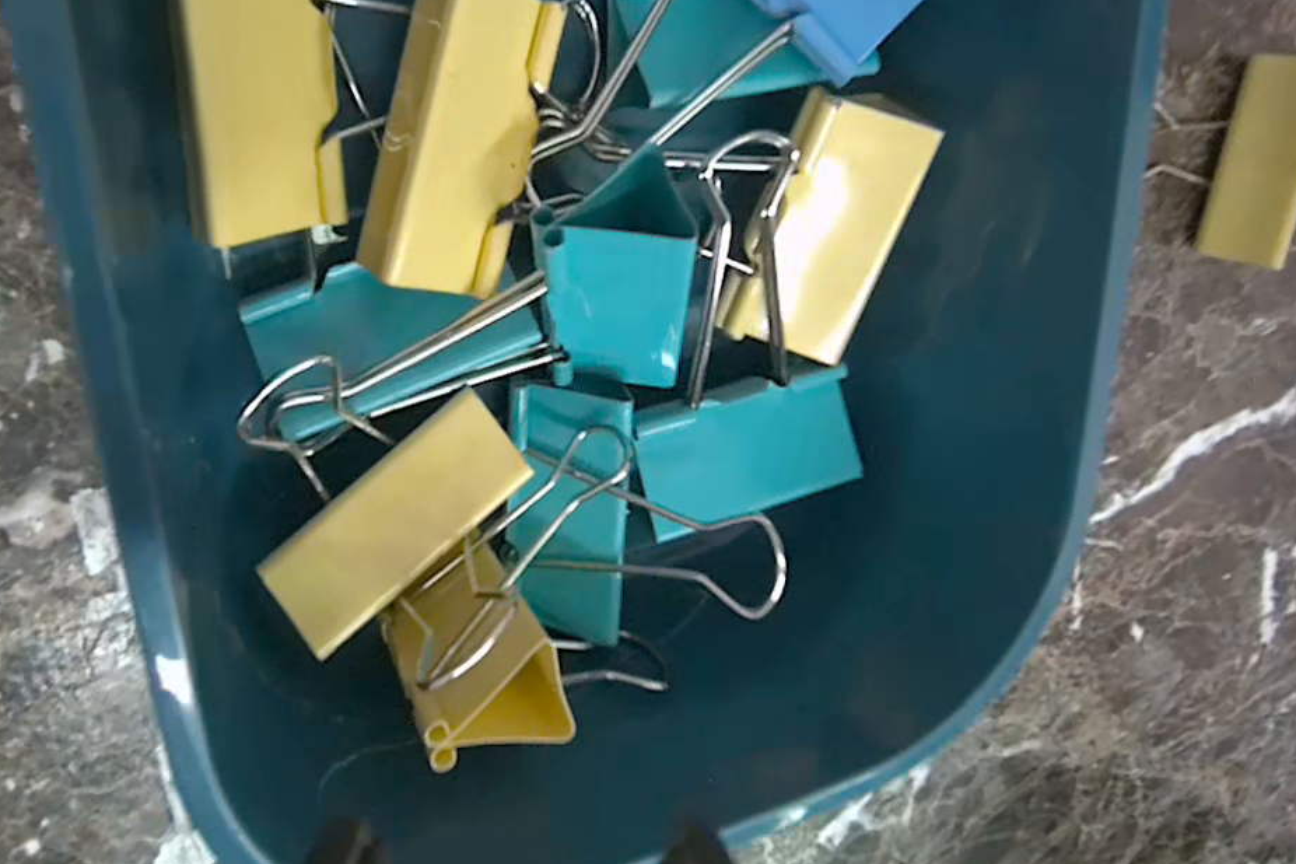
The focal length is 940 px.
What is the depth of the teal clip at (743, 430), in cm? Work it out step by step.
Actual span ≈ 2.7 cm
Edges: (732, 384), (762, 511)
Span in pixels = √((762 − 732)² + (511 − 384)²) = 130 px
Depth = focal length × actual span / span in pixels = 940 × 2.7 / 130 = 19.5 cm
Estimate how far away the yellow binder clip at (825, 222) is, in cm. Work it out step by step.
Actual span ≈ 2.5 cm
Edges: (779, 202), (889, 251)
Span in pixels = √((889 − 779)² + (251 − 202)²) = 120 px
Depth = focal length × actual span / span in pixels = 940 × 2.5 / 120 = 19.6 cm
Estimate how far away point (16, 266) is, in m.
0.163
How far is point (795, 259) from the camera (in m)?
0.191
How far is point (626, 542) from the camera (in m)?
0.211
